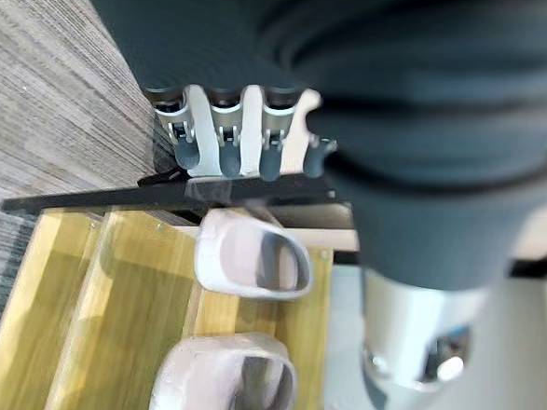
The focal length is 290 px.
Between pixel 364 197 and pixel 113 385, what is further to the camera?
pixel 113 385

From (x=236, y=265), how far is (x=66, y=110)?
1.759 feet

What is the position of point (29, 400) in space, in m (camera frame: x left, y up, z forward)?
(0.374, -0.299, 0.417)

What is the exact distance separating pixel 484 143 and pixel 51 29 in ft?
2.453

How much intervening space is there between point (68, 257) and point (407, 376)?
55.7 centimetres

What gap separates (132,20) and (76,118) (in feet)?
2.141

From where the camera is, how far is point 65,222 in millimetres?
484

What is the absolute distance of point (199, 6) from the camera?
0.058 m

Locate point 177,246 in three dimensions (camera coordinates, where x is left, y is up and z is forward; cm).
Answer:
(15.5, -6.8, 46.2)

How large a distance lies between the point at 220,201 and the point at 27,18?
0.568 meters

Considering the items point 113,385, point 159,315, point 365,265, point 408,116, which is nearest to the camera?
point 408,116

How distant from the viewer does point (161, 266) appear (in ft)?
1.423

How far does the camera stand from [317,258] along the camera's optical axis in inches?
17.74

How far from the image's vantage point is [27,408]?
414 millimetres

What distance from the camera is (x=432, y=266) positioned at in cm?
6.0

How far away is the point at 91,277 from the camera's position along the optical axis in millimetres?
350

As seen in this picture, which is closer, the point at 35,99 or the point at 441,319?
the point at 441,319

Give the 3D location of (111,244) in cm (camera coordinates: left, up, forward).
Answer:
(20.9, -5.2, 36.9)

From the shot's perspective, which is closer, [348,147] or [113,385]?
[348,147]

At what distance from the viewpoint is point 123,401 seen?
37.1cm

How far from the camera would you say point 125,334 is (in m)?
0.377

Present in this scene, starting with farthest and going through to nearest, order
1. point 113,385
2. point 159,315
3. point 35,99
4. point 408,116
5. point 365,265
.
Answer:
point 35,99 > point 159,315 > point 113,385 > point 365,265 > point 408,116

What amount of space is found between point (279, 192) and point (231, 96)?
0.418ft
